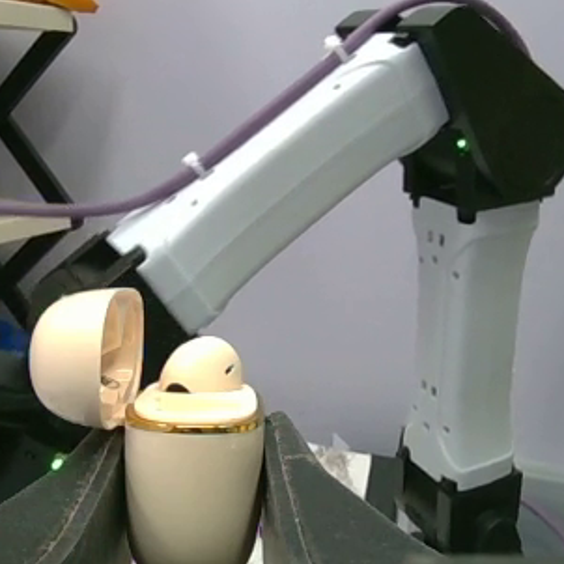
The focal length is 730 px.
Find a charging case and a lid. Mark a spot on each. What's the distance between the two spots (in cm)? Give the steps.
Charging case: pixel (195, 441), depth ≈ 11.1 cm
Lid: pixel (86, 338), depth ≈ 12.1 cm
Difference across the image ≈ 2.4 cm
Depth difference = 12.1 - 11.1 = 1.0 cm
Straight-line distance = √(difference across the image² + depth difference²) = √(2.4² + 1.0²) = 2.6 cm
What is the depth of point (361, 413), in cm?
87.2
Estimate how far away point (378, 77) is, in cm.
36.1
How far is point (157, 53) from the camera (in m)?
0.804
